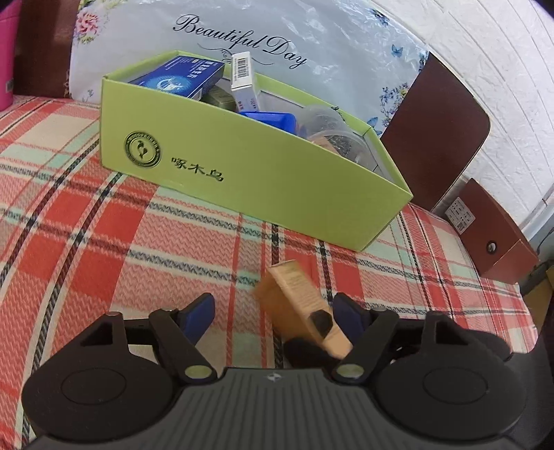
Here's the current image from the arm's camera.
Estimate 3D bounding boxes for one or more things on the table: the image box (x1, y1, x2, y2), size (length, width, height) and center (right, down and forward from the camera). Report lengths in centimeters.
- brown box: [253, 261, 352, 359]; [7.4, 2.6, 3.2]; [1.6, 6.3, 16.4] cm

